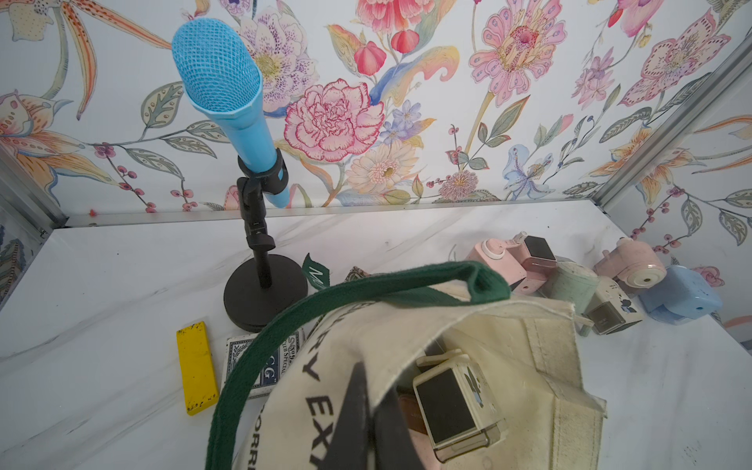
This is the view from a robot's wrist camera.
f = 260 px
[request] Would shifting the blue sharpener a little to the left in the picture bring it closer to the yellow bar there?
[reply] Yes.
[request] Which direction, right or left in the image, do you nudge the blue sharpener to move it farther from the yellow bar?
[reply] Right.
